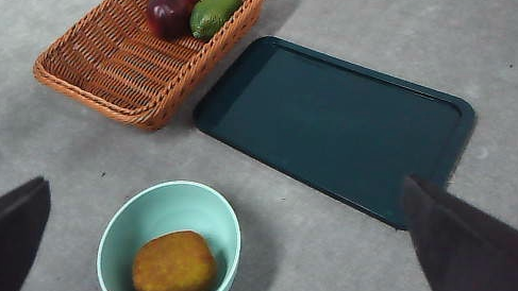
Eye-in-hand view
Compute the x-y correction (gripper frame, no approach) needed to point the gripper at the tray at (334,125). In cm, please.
right: 11.5 cm, down: 16.1 cm
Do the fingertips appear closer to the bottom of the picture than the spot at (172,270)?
no
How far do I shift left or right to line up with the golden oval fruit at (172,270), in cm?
left: 4.3 cm
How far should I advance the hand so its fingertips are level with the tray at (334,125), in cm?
around 35.0 cm
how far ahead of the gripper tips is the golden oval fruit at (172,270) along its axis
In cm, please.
around 20.4 cm
